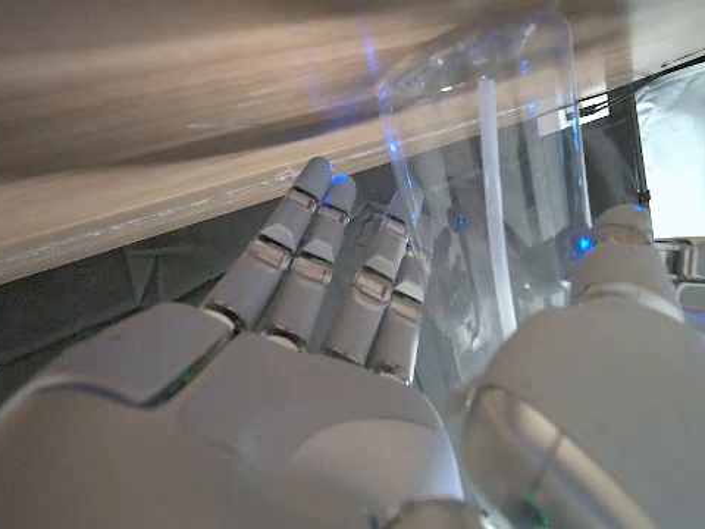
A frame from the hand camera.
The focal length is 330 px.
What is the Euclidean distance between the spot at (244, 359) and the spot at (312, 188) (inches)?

3.1 in

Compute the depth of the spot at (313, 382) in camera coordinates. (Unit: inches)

2.7 in

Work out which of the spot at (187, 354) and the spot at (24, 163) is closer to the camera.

The spot at (187, 354)

